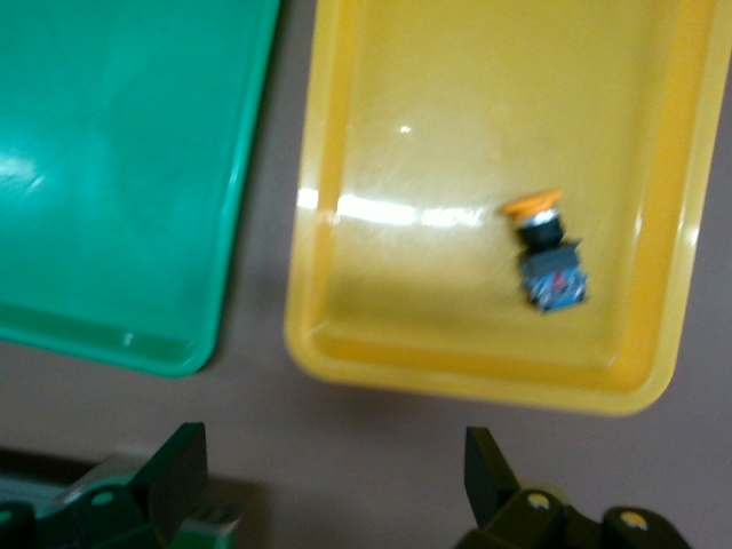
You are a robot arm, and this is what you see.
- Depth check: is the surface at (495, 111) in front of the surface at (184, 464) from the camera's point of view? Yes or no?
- No.
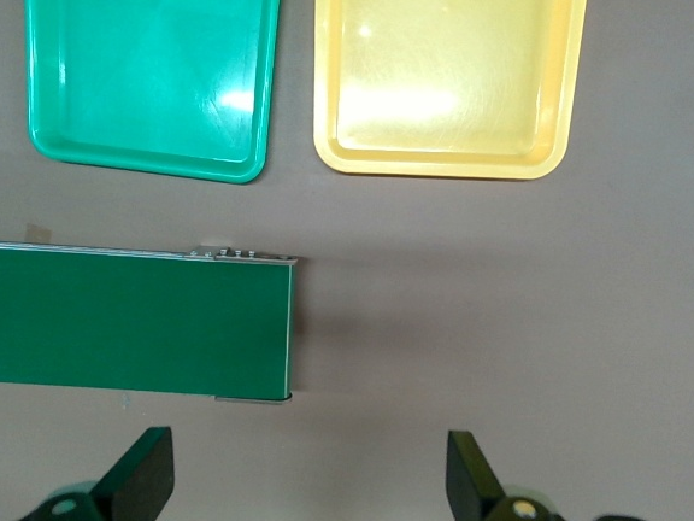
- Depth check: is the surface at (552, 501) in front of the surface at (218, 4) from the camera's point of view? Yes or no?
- No.
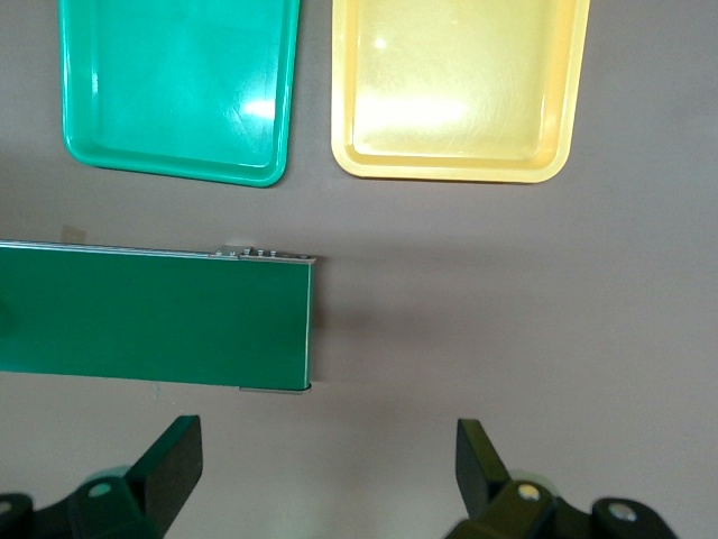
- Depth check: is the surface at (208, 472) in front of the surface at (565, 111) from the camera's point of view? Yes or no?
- No.
